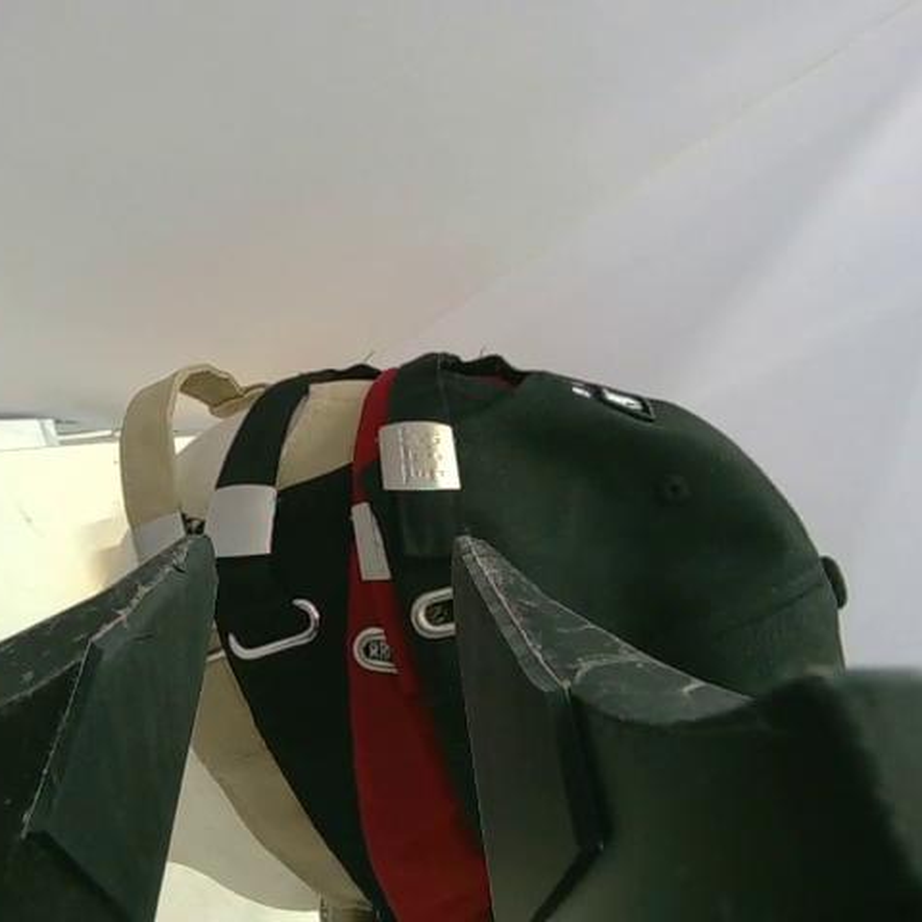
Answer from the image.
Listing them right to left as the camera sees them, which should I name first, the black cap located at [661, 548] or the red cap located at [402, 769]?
The black cap
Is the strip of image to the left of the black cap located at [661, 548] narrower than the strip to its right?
No
